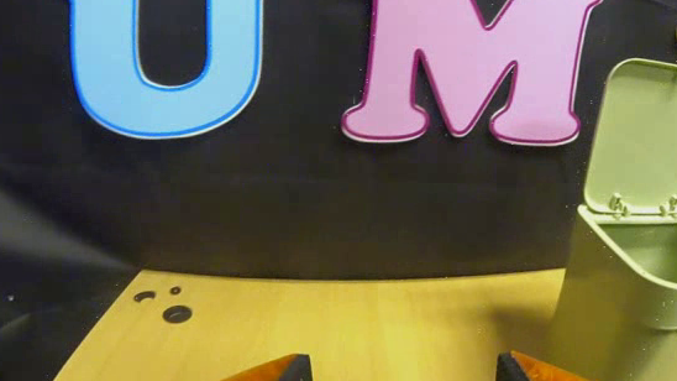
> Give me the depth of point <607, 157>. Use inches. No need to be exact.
14 inches
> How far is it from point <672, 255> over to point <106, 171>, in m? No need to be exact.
0.84 metres
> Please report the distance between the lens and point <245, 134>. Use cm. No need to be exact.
52 centimetres
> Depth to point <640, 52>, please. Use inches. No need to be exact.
17 inches
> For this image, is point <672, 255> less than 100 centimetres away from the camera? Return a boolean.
true
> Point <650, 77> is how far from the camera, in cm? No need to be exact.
31 centimetres
